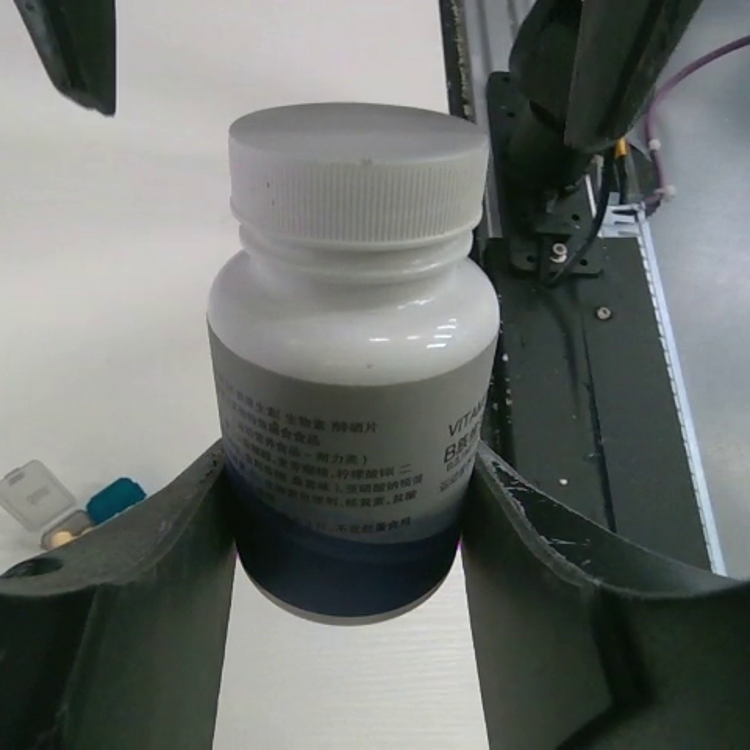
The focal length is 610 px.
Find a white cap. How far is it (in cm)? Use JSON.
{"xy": [378, 175], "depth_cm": 7.9}
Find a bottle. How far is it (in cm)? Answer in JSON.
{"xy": [353, 313], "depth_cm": 9.1}
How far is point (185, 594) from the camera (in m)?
0.098
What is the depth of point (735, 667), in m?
0.040
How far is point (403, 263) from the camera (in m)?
0.088
